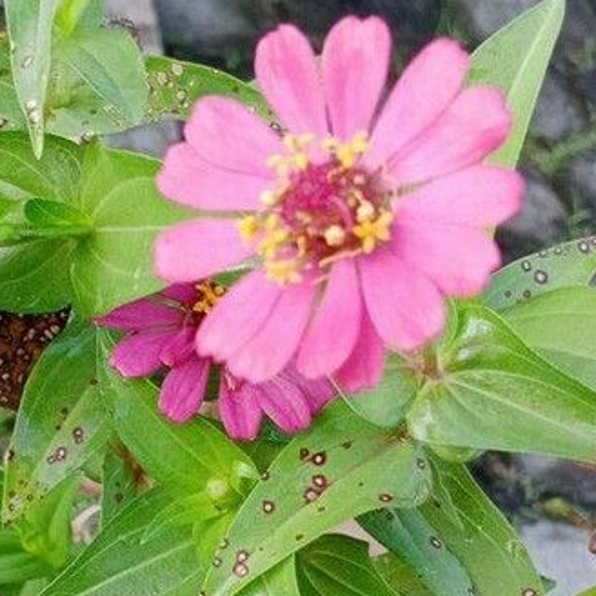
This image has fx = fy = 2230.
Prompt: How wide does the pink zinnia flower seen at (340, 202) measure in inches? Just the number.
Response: 2.3

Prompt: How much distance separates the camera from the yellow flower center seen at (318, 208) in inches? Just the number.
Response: 13.1

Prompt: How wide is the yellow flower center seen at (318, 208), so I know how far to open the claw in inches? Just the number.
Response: 1.0

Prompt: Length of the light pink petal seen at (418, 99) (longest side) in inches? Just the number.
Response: 0.9

